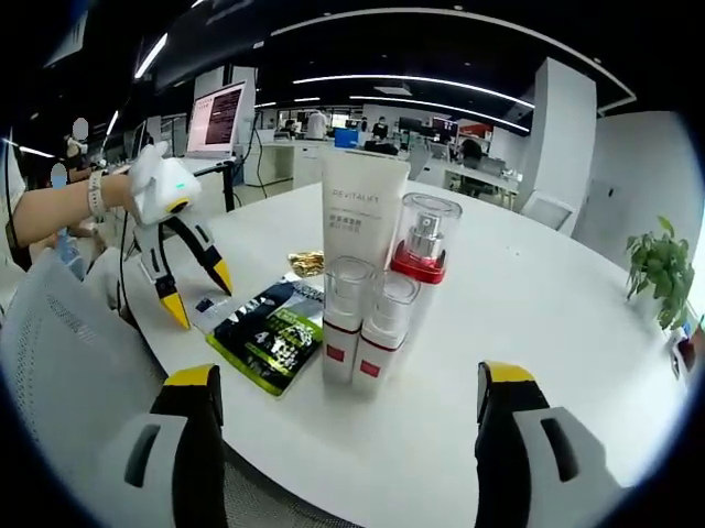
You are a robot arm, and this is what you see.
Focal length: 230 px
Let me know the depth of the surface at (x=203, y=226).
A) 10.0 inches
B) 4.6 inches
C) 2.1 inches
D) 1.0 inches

A

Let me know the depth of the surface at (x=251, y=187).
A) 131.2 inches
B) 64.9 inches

A

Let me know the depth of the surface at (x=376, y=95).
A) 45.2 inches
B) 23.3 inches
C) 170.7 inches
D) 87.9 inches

C

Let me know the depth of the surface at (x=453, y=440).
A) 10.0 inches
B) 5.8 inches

B

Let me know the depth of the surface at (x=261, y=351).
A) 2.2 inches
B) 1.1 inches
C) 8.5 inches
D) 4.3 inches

C

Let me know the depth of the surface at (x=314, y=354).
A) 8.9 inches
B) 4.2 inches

A

